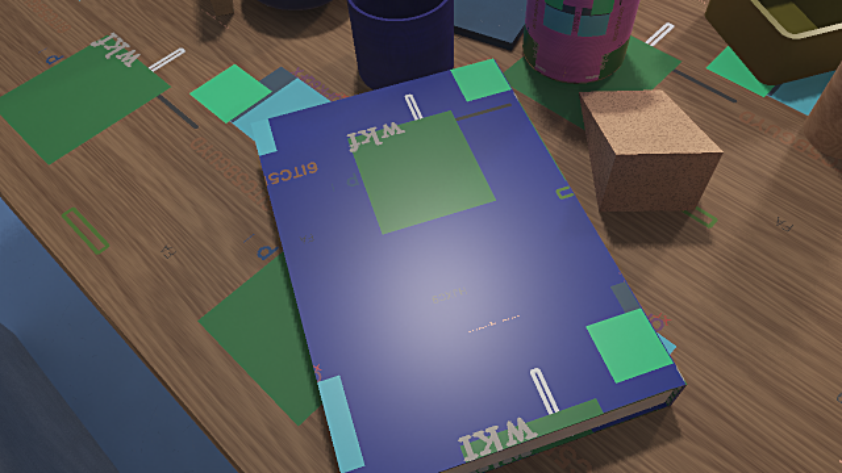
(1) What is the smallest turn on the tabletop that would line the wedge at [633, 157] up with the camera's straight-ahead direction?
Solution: 5°
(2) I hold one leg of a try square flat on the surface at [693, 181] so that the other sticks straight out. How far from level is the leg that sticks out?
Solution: 0°
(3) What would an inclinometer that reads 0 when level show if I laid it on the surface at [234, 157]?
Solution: 0°
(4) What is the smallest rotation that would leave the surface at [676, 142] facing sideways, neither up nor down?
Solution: 63°
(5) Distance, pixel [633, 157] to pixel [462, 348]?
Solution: 128 millimetres
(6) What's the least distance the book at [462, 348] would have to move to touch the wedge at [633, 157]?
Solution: 19 millimetres
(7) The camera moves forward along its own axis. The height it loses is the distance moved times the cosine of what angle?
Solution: 34°
